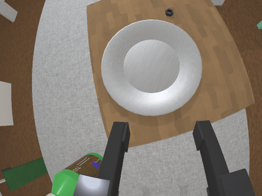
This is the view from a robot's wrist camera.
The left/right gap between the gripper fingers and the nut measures 3.4 centimetres to the right.
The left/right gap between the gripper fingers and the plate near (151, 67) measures 1.1 centimetres to the left.
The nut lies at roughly 30.8 centimetres from the camera.
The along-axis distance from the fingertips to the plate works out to 17.7 centimetres.
